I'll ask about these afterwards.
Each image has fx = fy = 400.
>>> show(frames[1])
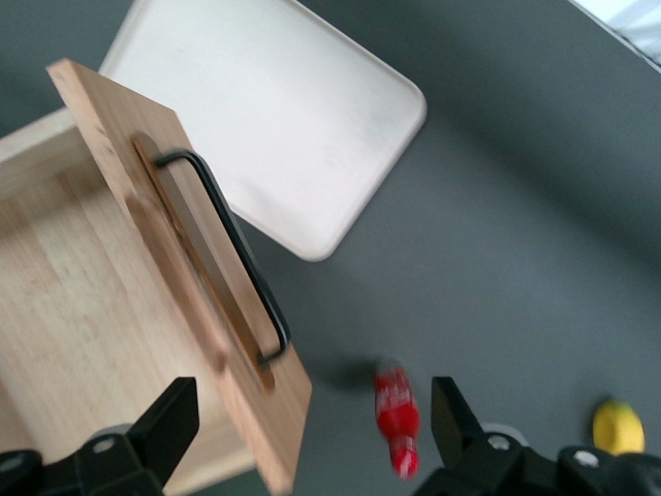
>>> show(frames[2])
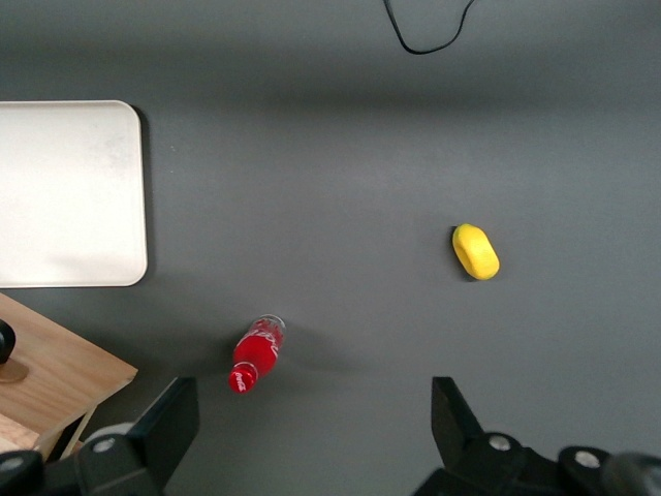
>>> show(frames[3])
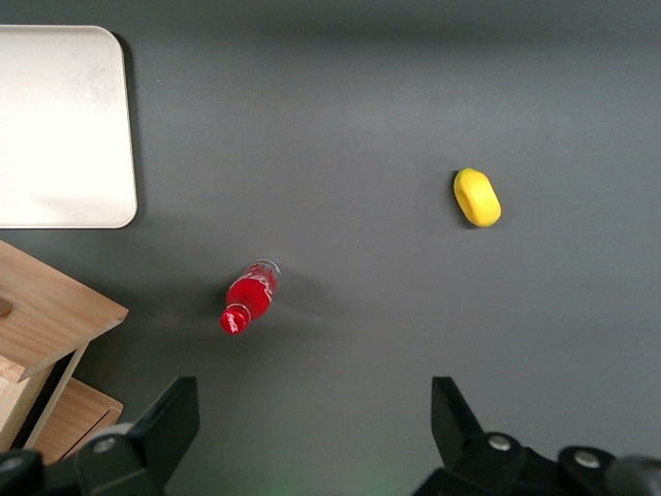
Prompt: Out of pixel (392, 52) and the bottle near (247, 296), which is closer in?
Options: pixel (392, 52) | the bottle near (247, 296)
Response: the bottle near (247, 296)

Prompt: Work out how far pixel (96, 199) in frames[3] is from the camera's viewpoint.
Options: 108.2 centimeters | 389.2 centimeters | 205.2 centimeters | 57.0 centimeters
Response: 57.0 centimeters

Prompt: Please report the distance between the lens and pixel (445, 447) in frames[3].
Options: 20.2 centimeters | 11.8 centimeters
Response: 11.8 centimeters

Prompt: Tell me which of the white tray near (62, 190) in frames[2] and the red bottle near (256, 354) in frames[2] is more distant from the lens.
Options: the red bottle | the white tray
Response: the white tray

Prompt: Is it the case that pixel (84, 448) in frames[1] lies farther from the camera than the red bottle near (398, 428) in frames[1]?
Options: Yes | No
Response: No

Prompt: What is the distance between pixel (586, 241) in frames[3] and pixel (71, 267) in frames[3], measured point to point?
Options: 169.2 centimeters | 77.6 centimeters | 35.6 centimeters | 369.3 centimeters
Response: 77.6 centimeters

